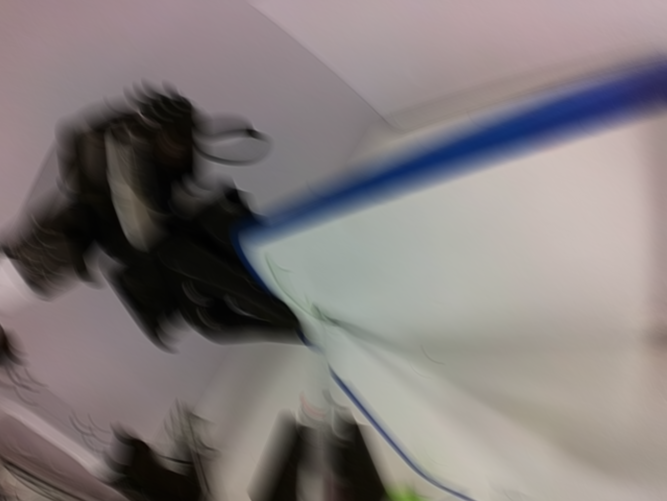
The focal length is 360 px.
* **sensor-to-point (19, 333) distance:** 48.1 centimetres.
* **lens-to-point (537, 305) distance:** 6.2 centimetres.
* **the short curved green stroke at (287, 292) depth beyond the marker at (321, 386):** 5.2 centimetres.
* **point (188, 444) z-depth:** 56.7 centimetres.
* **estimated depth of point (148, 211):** 19.2 centimetres.
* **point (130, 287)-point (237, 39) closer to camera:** Point (130, 287).
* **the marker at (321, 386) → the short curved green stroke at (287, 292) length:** 6.0 centimetres.
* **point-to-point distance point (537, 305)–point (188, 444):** 68.0 centimetres.
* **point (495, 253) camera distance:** 6.2 centimetres.
